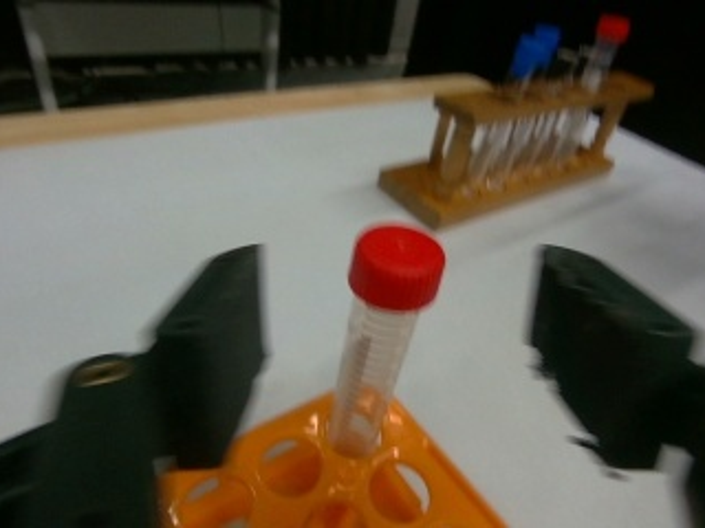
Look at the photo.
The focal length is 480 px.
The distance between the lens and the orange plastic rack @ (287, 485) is 138 mm.
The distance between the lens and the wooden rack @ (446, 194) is 330 mm.
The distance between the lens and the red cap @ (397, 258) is 104 mm.
